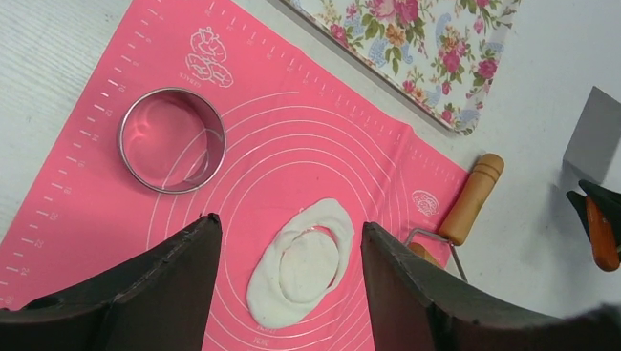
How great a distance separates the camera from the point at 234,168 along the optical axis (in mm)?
330

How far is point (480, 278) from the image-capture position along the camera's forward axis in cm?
50.9

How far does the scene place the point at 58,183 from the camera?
10.47 inches

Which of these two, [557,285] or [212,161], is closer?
[212,161]

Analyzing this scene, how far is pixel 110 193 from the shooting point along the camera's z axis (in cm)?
28.3

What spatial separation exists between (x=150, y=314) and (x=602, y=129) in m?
0.755

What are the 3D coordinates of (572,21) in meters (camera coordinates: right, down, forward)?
(0.368, -0.216, 0.583)

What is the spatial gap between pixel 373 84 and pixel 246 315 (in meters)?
0.241

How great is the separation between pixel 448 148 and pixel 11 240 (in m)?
0.407

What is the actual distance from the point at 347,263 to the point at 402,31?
9.18 inches

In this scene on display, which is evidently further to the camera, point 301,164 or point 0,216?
point 301,164

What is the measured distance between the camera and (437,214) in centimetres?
45.9

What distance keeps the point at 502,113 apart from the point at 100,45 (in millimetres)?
443

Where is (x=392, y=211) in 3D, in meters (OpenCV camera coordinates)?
(0.083, 0.037, 0.424)

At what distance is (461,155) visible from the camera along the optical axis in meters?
0.477

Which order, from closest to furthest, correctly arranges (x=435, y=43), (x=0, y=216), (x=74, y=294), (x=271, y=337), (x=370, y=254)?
(x=74, y=294) → (x=370, y=254) → (x=0, y=216) → (x=271, y=337) → (x=435, y=43)

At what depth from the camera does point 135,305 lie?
0.077m

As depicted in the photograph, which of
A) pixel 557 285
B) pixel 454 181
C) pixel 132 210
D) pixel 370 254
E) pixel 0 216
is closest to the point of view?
pixel 370 254

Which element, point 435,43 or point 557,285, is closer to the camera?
point 435,43

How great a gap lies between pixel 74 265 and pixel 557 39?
0.625 m

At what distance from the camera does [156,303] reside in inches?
3.44

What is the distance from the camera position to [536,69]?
1.779 feet

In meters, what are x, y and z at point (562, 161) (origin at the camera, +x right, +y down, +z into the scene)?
(0.360, -0.020, 0.593)
